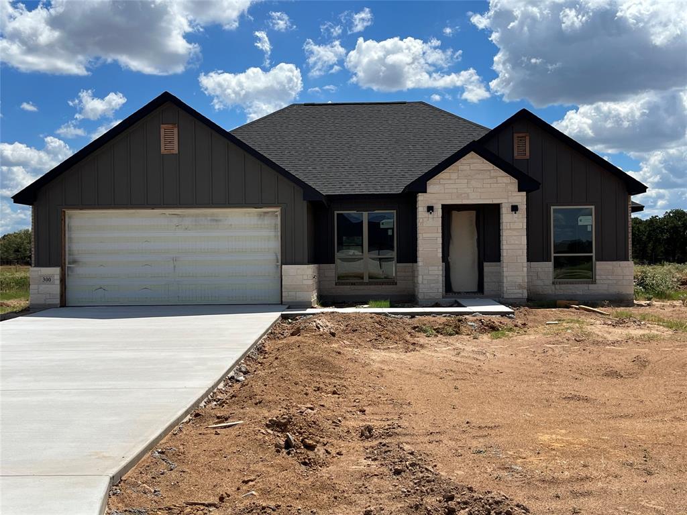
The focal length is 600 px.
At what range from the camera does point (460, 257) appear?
17.5 meters

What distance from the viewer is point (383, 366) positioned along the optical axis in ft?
29.3

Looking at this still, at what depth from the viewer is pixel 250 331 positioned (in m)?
10.9

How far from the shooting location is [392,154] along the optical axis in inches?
753

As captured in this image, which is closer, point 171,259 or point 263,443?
point 263,443

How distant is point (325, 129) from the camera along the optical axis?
2095cm

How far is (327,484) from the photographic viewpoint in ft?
14.5

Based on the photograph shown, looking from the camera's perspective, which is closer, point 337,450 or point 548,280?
point 337,450

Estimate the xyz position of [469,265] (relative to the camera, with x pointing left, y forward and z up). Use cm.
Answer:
(-366, 1752, -22)

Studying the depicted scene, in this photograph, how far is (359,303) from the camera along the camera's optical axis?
17.0 m

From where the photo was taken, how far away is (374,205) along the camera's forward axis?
17.4m

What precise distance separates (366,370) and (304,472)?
3.92 meters

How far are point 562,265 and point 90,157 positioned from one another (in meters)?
13.2

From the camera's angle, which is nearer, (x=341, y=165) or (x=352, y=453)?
(x=352, y=453)

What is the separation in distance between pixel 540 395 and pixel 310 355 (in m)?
3.18

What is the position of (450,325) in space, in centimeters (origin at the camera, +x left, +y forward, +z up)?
(-222, 1248, -141)

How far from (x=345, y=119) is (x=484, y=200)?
7.62 m

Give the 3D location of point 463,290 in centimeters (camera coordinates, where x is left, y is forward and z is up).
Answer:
(-349, 1758, -95)

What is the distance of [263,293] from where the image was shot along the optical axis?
621 inches

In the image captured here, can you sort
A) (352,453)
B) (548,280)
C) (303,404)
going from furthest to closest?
(548,280) > (303,404) > (352,453)

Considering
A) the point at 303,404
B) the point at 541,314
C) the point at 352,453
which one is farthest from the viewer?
the point at 541,314

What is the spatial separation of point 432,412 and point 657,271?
773 inches

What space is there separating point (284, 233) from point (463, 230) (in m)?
5.34
